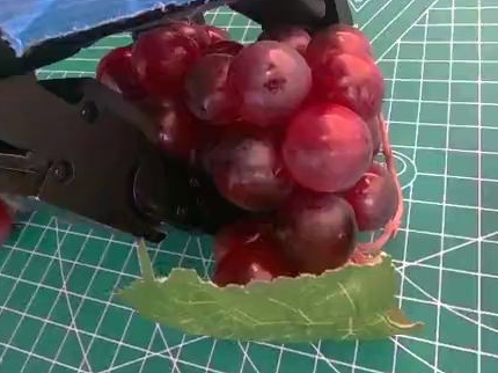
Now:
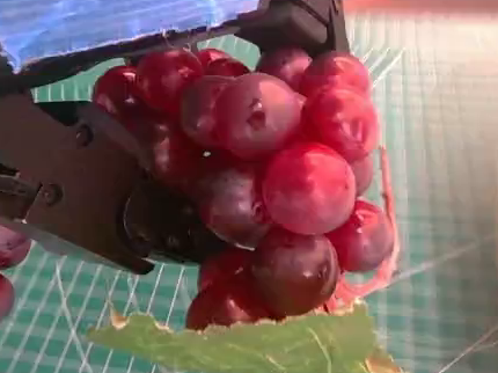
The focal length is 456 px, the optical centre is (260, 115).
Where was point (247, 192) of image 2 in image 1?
moved
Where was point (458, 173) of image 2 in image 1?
out of view
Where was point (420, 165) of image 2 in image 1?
out of view
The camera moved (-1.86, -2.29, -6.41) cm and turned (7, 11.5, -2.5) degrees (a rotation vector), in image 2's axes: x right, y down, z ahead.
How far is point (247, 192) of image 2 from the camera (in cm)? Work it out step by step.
In image 1: it moved, so can't triangulate
Depth by eye ≈ 9.0 cm
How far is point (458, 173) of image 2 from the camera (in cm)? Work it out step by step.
In image 1: out of view, so can't triangulate
Depth by eye ≈ 23.2 cm
